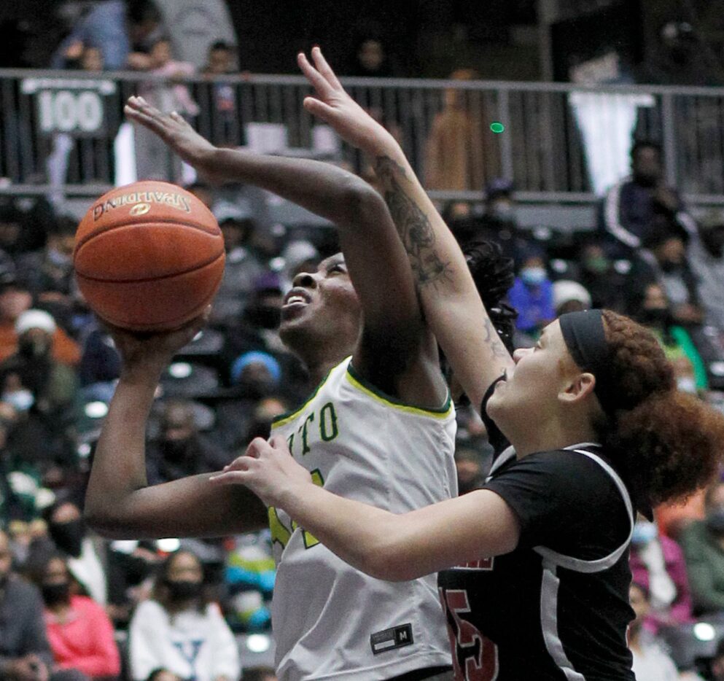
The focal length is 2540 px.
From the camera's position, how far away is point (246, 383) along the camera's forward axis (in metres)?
15.7

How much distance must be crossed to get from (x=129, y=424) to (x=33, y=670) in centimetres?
587

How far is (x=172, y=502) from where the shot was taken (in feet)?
20.9

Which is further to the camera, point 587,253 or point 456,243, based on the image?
point 587,253

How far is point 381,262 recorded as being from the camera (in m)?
5.83

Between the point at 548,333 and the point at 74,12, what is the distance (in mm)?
16087

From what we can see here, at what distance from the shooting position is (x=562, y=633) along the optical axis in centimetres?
518

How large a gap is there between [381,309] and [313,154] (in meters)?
13.3

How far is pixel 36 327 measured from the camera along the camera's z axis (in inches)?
597

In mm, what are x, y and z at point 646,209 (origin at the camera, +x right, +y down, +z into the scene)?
(2194, -1010, 19612)

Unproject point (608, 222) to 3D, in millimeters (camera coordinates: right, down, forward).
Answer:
(1907, -917, 19672)

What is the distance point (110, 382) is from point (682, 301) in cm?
524

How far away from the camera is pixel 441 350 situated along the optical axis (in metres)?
6.52

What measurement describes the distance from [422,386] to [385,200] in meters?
0.55

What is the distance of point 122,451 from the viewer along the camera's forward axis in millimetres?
6391

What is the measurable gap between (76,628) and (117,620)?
47 centimetres

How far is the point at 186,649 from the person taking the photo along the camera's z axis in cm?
1263

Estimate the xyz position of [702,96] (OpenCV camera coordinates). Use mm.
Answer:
(2915, -2088, 21761)

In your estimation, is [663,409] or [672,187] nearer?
[663,409]

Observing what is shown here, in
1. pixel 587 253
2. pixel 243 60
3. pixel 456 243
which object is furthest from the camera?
pixel 243 60

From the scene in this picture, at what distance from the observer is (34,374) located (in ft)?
49.1

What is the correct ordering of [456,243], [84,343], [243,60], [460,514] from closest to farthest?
[460,514] < [456,243] < [84,343] < [243,60]

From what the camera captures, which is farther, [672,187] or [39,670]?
[672,187]
